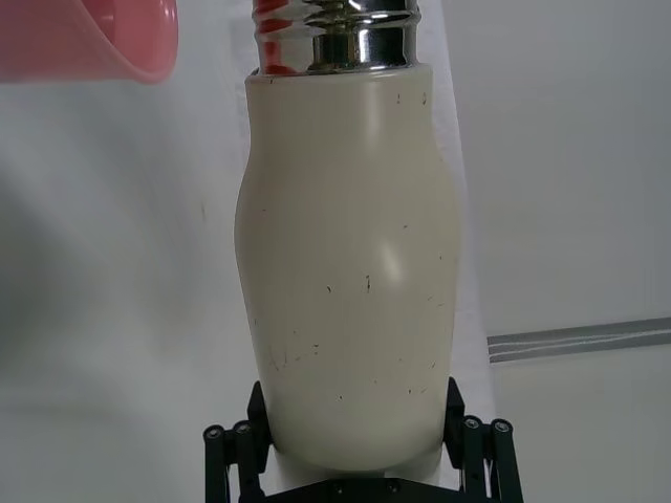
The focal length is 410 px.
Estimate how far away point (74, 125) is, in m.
0.207
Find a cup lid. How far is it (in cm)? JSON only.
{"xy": [89, 43], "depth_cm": 8.4}
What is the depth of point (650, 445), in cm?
73.3
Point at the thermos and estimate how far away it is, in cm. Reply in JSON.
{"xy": [348, 272], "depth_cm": 10.9}
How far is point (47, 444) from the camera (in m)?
0.167
